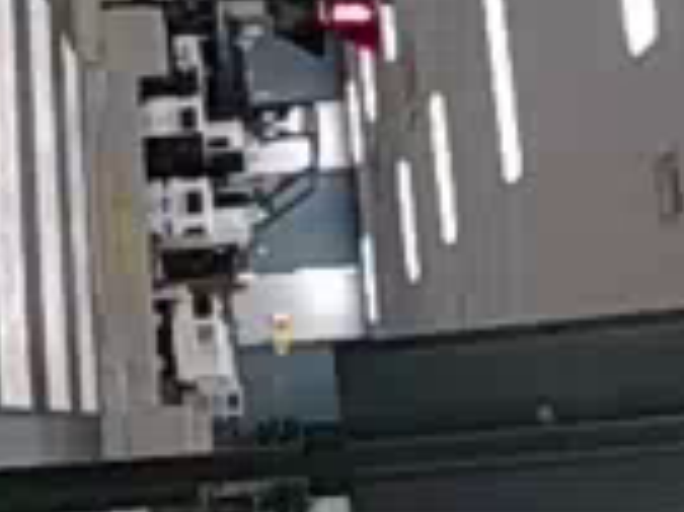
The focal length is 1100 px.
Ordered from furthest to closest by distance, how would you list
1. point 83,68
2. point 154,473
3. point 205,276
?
point 205,276, point 83,68, point 154,473

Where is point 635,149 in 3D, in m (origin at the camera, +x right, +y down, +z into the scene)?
(1.235, -0.458, 4.995)

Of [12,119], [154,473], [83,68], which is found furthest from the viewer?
[83,68]

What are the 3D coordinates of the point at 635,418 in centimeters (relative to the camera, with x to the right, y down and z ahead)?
(42.8, 24.3, 172.7)

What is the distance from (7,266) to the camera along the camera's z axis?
4.40 metres

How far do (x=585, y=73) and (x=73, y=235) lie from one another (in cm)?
282.7

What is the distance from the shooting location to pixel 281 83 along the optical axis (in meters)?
8.92

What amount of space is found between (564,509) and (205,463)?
0.58m

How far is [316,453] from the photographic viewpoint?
167.7 cm

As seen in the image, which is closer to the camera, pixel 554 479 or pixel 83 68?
pixel 554 479

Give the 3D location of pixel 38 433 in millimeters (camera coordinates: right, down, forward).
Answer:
(-1382, 806, 4844)

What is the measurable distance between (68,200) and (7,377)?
1900 millimetres

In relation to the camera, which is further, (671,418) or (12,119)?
(12,119)

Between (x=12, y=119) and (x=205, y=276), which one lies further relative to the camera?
(x=205, y=276)

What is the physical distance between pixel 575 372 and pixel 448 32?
6293 mm

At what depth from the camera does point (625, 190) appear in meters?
5.12

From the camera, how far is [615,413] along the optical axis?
1759 millimetres

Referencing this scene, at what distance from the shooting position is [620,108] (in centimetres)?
514.3

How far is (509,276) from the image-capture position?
7.20 metres

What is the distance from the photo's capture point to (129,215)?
792.9 cm

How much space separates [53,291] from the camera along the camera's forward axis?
211.92 inches

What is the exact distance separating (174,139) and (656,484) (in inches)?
316.22

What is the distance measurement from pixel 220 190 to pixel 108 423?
3.21 metres
